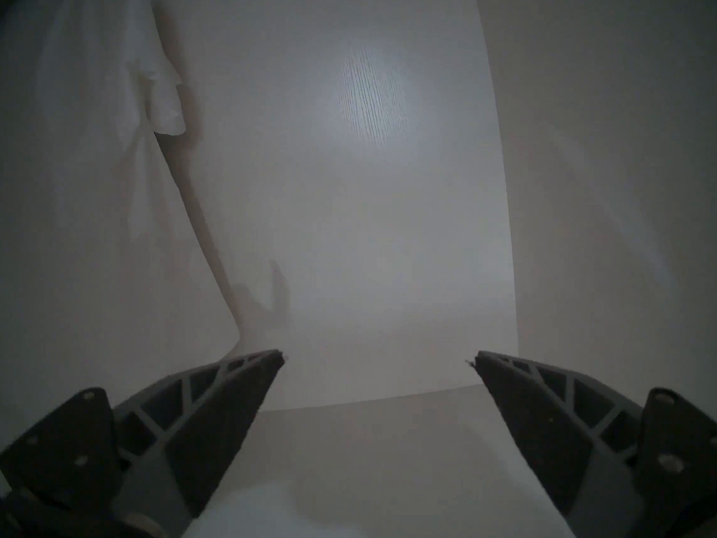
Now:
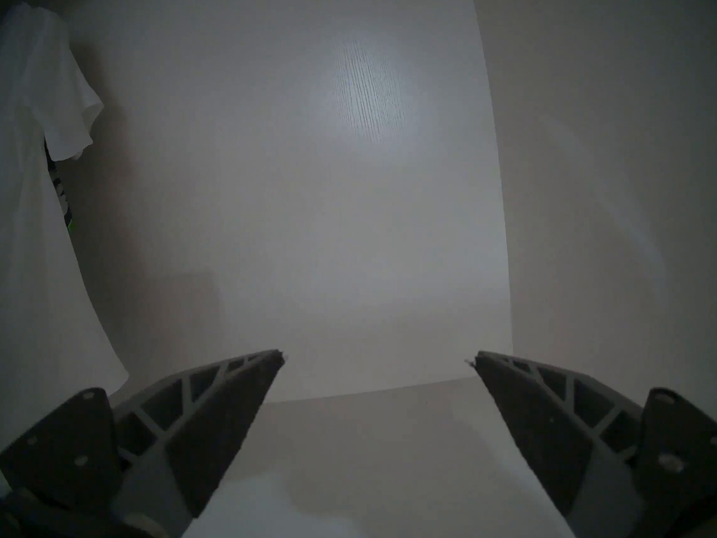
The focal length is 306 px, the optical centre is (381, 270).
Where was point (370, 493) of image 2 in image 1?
[377, 501]
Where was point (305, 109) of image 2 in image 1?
[310, 117]
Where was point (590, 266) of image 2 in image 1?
[597, 275]
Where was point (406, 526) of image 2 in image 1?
[414, 534]
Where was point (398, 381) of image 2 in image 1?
[403, 387]
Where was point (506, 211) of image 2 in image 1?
[511, 217]
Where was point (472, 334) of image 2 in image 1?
[478, 340]
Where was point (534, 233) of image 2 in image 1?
[540, 241]
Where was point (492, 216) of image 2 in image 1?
[497, 223]
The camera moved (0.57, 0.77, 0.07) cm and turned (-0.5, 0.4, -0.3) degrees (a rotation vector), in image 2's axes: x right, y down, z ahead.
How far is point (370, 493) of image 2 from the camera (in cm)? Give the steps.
Match in image 1: (377, 501)
Lens distortion: too large to triangulate
Depth by eye ≈ 35.9 cm
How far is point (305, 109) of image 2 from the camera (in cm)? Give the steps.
Match in image 1: (310, 117)
Lens distortion: small
With the camera's turn undone = (310, 117) rotated by (0.5, -0.4, 0.3) degrees = (308, 113)
Disparity in y = 113 - 109 = 4 px, too small to triangulate
Depth by eye ≈ 44.8 cm
